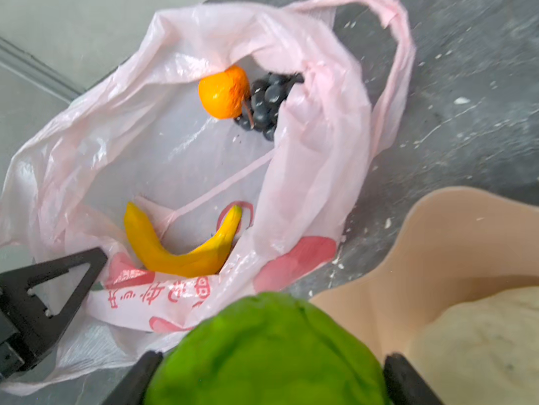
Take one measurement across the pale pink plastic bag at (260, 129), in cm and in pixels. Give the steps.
Actual size ≈ 38.4 cm
Opposite edges: (29, 251), (414, 48)
Size in the image = √((414 − 29)² + (251 − 48)²) = 435 px
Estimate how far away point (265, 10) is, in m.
0.23
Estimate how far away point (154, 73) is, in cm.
30.2
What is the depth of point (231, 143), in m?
0.40
